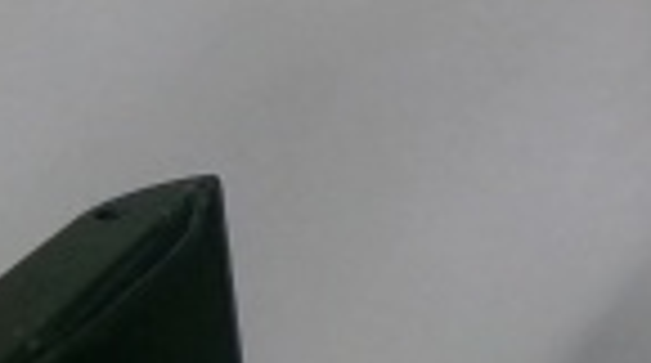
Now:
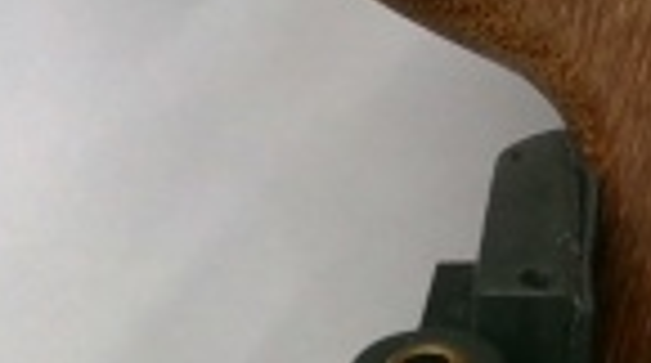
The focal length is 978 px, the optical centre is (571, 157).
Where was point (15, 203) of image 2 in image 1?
out of view
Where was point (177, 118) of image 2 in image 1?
out of view
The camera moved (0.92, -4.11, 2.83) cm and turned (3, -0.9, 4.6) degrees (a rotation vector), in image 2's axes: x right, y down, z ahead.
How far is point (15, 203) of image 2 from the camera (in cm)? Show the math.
Same point in image 1: out of view, so can't triangulate
Depth ≈ 18.2 cm
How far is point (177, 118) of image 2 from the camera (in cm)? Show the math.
Same point in image 1: out of view, so can't triangulate
Depth ≈ 18.6 cm
